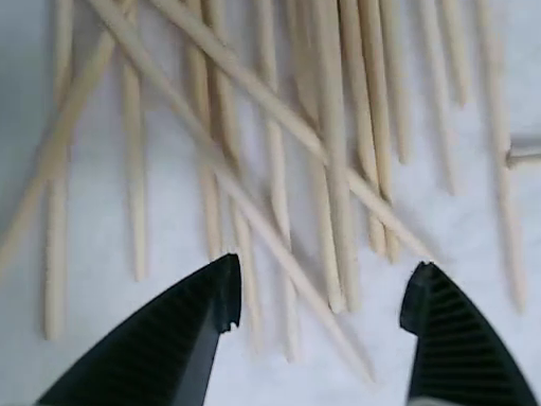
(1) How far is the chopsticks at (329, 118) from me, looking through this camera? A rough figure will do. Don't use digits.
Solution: One hundred sixty-two millimetres
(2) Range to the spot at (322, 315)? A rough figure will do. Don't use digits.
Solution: One hundred eighty-three millimetres
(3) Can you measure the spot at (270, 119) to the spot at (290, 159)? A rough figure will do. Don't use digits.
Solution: Sixteen millimetres
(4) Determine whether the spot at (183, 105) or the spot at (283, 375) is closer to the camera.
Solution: The spot at (183, 105)
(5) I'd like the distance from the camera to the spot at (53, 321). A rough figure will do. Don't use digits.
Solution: One hundred sixty-seven millimetres
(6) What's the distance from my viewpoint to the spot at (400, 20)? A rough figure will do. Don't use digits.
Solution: One hundred fifty-eight millimetres
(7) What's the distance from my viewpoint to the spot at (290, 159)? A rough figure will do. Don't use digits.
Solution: One hundred sixty-six millimetres
